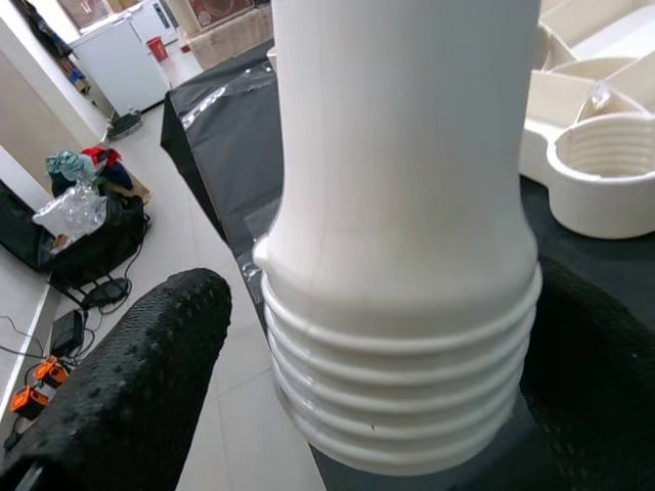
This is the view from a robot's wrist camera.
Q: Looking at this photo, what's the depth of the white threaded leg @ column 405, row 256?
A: 5.9cm.
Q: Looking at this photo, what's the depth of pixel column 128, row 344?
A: 6.4cm.
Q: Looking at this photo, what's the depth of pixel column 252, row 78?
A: 62.9cm.
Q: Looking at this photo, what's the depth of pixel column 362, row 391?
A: 6.3cm.
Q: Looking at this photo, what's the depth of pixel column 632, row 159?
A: 19.6cm.
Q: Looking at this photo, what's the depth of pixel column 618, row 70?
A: 24.2cm.
